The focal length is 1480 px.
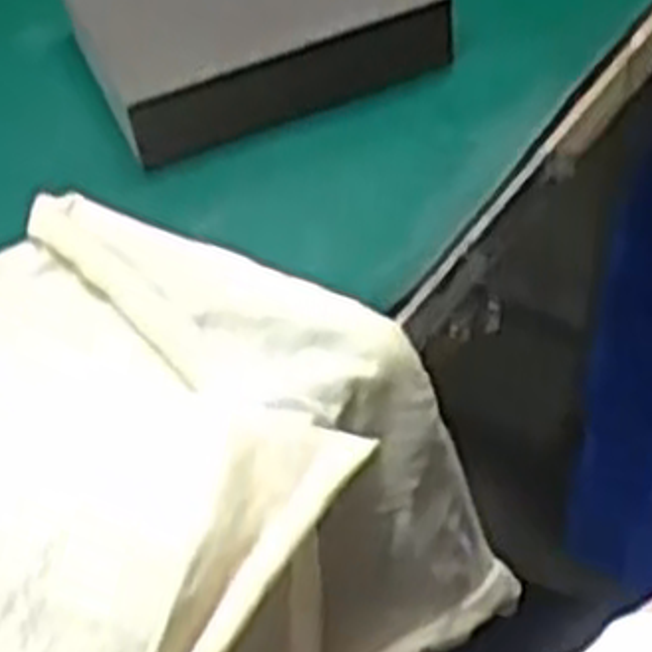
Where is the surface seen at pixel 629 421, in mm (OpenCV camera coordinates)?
(203, 64, 982)

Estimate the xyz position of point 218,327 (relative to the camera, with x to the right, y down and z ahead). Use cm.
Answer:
(-2.7, 0.1, 37.6)

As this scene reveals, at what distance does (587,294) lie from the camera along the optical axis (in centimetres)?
113.7

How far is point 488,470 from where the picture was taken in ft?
4.385

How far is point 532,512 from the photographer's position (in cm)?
135.9

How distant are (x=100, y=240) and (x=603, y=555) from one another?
771 millimetres

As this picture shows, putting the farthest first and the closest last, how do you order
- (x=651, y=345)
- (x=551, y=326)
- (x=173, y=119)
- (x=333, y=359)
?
1. (x=551, y=326)
2. (x=651, y=345)
3. (x=173, y=119)
4. (x=333, y=359)

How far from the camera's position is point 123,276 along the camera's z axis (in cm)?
38.7

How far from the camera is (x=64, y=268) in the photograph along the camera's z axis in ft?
1.279

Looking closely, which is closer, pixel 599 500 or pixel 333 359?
pixel 333 359

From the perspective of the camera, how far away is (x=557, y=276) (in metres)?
1.126

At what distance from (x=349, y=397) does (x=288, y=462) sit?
2.7 centimetres

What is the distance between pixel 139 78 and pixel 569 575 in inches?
41.72

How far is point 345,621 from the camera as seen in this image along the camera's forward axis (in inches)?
16.02

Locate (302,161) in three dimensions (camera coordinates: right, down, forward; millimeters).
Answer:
(-7, -46, 424)

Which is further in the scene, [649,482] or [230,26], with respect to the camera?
[649,482]

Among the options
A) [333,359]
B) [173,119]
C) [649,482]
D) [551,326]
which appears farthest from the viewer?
[551,326]

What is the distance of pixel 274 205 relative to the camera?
419 mm

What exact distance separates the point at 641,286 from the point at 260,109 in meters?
0.501

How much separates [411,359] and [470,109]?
9.6cm

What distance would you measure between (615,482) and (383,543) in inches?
25.78

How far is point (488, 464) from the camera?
4.355 ft

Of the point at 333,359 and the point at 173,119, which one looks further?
the point at 173,119
